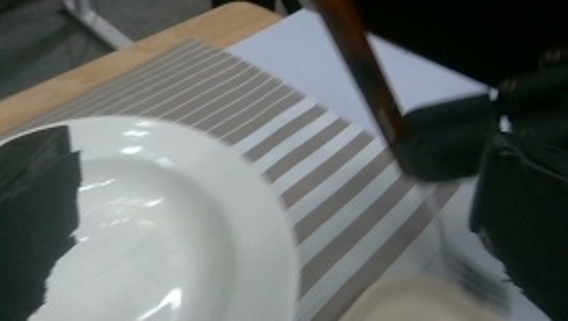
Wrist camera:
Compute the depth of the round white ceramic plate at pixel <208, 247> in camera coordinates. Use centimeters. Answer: Roughly 25 centimeters.
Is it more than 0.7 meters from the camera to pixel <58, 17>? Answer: yes
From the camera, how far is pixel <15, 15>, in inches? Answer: 64 inches.
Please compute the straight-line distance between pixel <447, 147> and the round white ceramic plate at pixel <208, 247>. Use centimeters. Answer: approx 13 centimeters
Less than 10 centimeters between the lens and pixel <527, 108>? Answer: no
